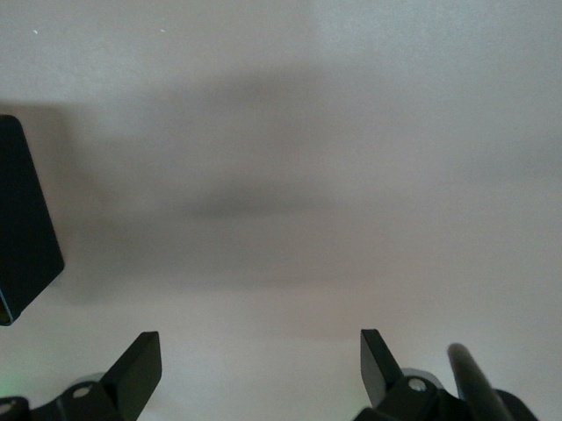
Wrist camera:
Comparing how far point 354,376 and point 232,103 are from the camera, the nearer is point 232,103.
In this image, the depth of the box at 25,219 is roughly 40.5 cm.
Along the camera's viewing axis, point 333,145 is 36.1 cm out.
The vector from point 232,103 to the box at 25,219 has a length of 28.8 cm.
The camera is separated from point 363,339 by 14.3 cm.
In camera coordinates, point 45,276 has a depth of 43.5 cm.
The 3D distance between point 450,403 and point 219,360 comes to 48.1 cm.
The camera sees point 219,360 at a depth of 52.6 cm.
